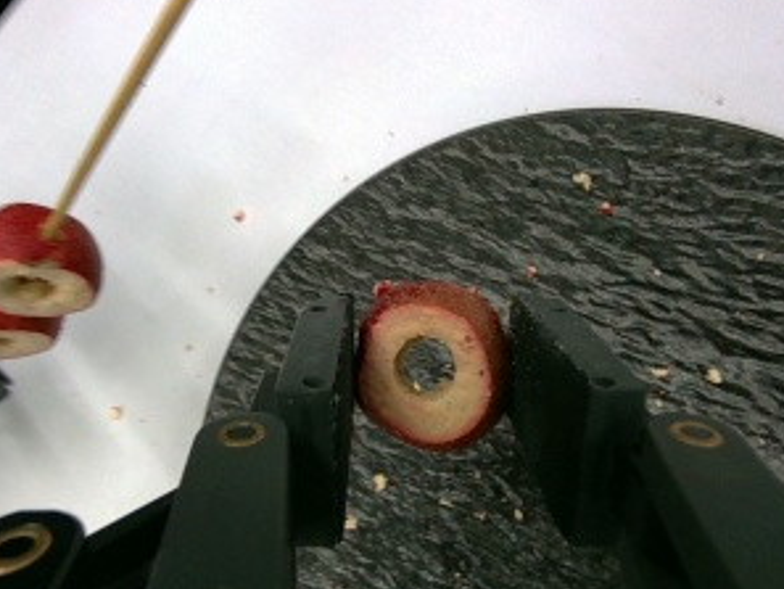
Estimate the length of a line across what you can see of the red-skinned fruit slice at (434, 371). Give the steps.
Physical span ≈ 2.5 cm
Edges: (434, 283), (434, 450)
Apparent span = 450 - 283 = 167 px
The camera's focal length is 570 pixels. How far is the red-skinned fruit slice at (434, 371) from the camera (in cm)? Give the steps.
Depth = focal length * physical span / apparent span = 570 * 2.5 / 167 = 8.5 cm
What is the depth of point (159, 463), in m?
0.213
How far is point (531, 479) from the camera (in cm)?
15.3
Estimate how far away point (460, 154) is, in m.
0.175
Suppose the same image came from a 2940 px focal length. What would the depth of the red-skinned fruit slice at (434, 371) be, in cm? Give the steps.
Depth = focal length * physical span / apparent span = 2940 * 2.5 / 167 = 44.0 cm
